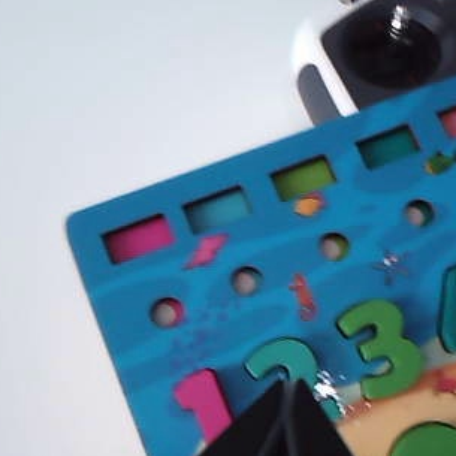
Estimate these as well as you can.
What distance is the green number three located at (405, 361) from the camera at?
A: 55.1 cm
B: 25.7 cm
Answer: B
